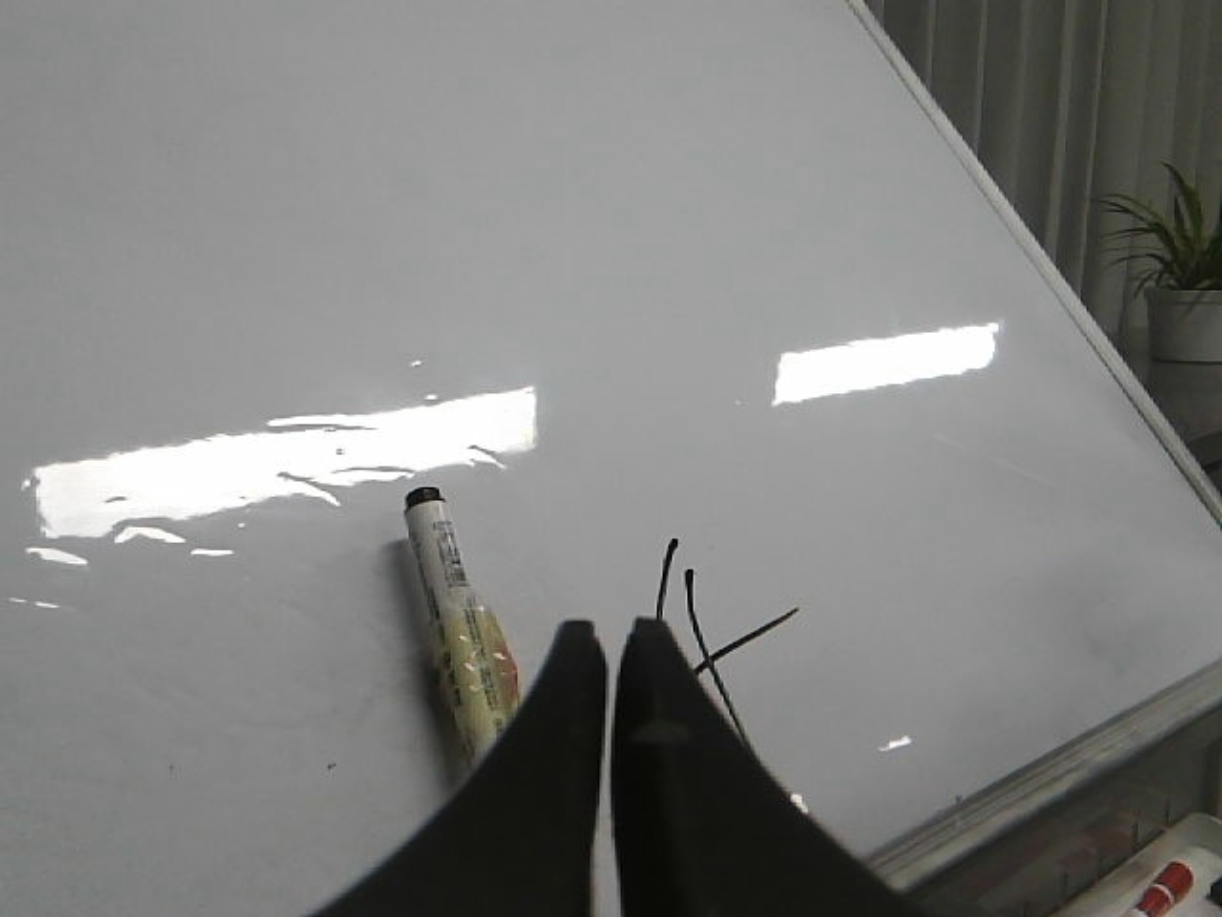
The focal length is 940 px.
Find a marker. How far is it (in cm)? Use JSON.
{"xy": [478, 669], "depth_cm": 31.8}
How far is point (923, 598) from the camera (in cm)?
45.8
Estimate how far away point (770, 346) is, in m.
0.508
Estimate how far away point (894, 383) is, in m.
0.540
